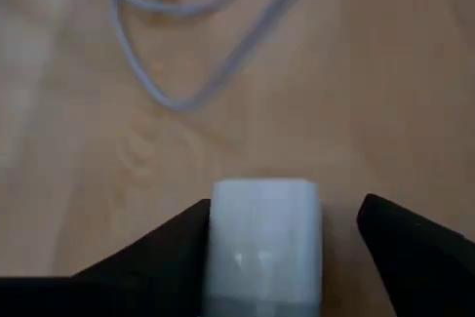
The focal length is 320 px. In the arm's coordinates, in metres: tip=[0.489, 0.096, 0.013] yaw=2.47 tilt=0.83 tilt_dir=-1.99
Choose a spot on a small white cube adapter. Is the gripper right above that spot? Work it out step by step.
Small white cube adapter: at (265, 238)
Going straight down, the gripper lands at: (290, 211)
Error right in the picture ≈ -0.004 m
Error up in the picture ≈ -0.012 m
Picture right, in the arm's axes = (cos(yaw), sin(yaw)) = (cos(2.47), sin(2.47)) = (-0.783, 0.622)
Picture up, in the arm's axes = (-sin(yaw), cos(yaw)) = (-0.622, -0.783)
Move = error right × picture right + error up × picture up = -0.004 × (-0.783, 0.622) + (-0.012) × (-0.622, -0.783) = (0.011, 0.007) m
Goal = tip + move = (0.489, 0.096) + (0.011, 0.007) = (0.500, 0.103) m
Distance to move = √(0.011² + 0.007²) = 0.013 m
Lined up (within 0.02 m)? 0.013 < 0.02, so yes
